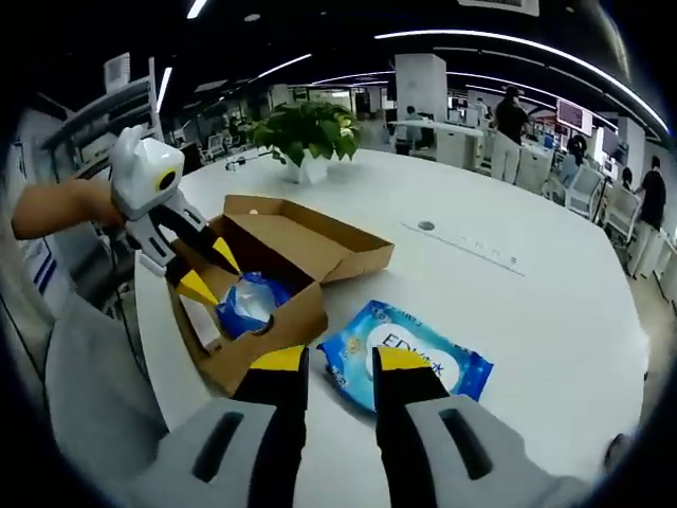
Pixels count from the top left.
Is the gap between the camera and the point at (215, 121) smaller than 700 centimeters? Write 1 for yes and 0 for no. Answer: 1
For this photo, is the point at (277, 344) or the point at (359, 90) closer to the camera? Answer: the point at (277, 344)
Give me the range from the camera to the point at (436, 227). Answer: 46.6 centimeters
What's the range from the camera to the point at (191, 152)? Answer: 214.7 centimeters
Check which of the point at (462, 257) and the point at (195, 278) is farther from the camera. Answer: the point at (462, 257)
